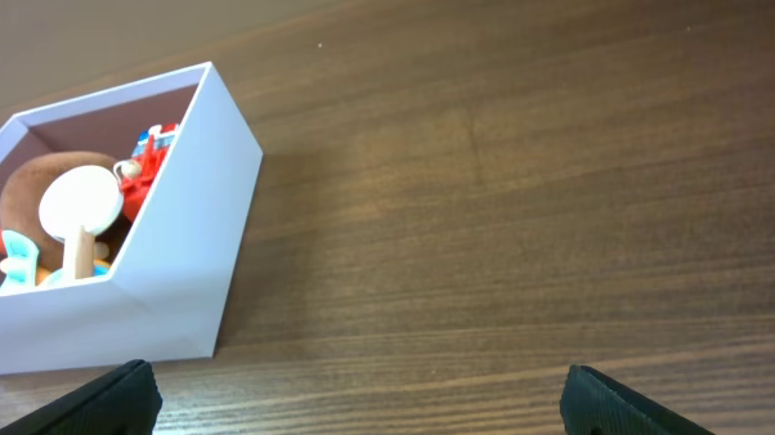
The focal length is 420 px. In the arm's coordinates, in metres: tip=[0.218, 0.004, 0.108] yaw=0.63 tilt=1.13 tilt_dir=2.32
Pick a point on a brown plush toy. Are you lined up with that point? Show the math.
Brown plush toy: pixel (32, 178)
Spot straight below the gripper: below the picture
Error right in the picture ≈ -0.232 m
Error up in the picture ≈ 0.163 m
Picture right, in the arm's axes = (cos(yaw), sin(yaw)) = (cos(0.63), sin(0.63)) = (0.808, 0.589)
Picture up, in the arm's axes = (-sin(yaw), cos(yaw)) = (-0.589, 0.808)
Move = error right × picture right + error up × picture up = -0.232 × (0.808, 0.589) + 0.163 × (-0.589, 0.808) = (-0.283, -0.005) m
Target = tip + move = (0.218, 0.004) + (-0.283, -0.005) = (-0.065, -0.001) m
Distance to move = √((-0.283)² + (-0.005)²) = 0.283 m
Lined up (within 0.02 m)? 0.283 ≥ 0.02, so no
